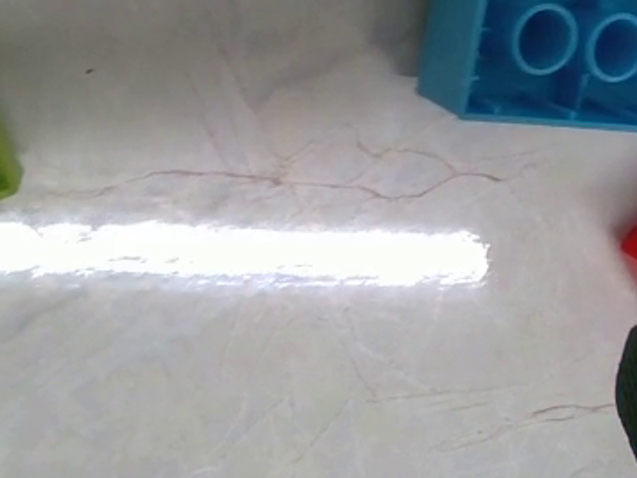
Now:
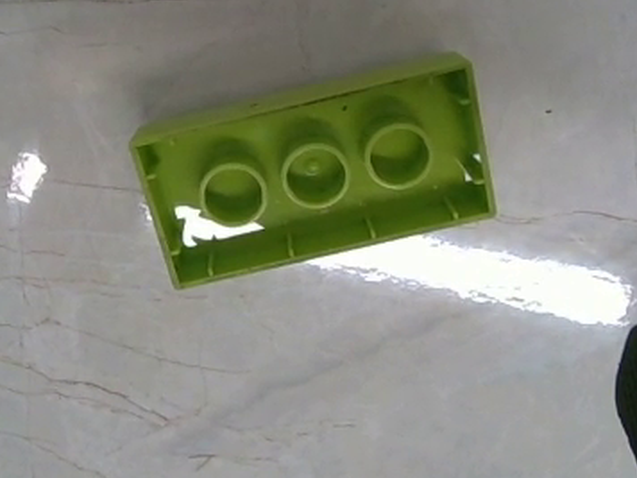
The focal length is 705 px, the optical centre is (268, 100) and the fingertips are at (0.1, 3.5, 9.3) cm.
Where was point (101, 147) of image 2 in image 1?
out of view
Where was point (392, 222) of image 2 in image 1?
out of view
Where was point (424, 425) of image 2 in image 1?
[52, 432]
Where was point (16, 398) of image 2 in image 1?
out of view
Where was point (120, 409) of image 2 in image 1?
out of view
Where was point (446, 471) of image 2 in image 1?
[92, 477]
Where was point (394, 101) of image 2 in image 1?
out of view
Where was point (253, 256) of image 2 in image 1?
out of view
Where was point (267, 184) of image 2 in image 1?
out of view
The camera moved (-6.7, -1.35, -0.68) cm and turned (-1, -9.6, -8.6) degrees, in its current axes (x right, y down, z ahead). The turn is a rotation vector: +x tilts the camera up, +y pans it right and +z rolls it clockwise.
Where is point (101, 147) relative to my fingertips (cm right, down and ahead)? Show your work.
In image 1: out of view, so can't triangulate
Depth ≈ 14.3 cm
Right of the camera = (x − centre x) × depth / focal length = (101 − 268) × 14.3 / 705 = -3.4 cm
Down from the camera = (y − centre y) × depth / focal length = (147 − 100) × 14.3 / 705 = 1.0 cm
From the fingertips = (right, down, depth) − fingertips = (-3.4, 1.0, 14.3) − (0.1, 3.5, 9.3) = (-3.5, -2.5, 5.0) cm
Between the fingers? no
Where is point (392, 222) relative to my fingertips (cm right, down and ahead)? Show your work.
In image 1: out of view, so can't triangulate
Depth ≈ 13.8 cm
Right of the camera = (x − centre x) × depth / focal length = (392 − 268) × 13.8 / 705 = 2.4 cm
Down from the camera = (y − centre y) × depth / focal length = (222 − 100) × 13.8 / 705 = 2.4 cm
From the fingertips = (right, down, depth) − fingertips = (2.4, 2.4, 13.8) − (0.1, 3.5, 9.3) = (2.3, -1.1, 4.5) cm
Between the fingers? no
